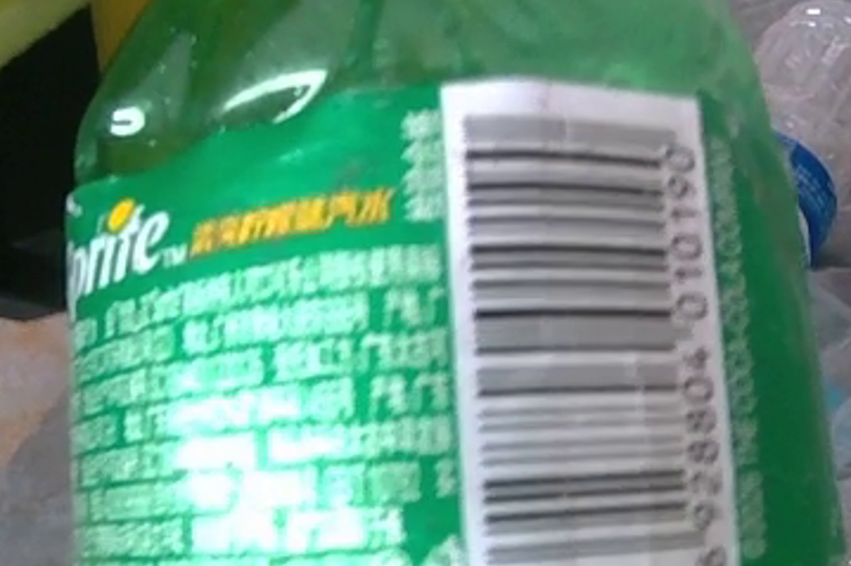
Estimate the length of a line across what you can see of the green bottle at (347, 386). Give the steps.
Actual size: about 6.2 cm
Opposite edges: (77, 386), (816, 386)
Size in the image = 816 - 77 = 739 px
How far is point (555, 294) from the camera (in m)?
0.067
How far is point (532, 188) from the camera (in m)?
0.067
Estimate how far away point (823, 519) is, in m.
0.077
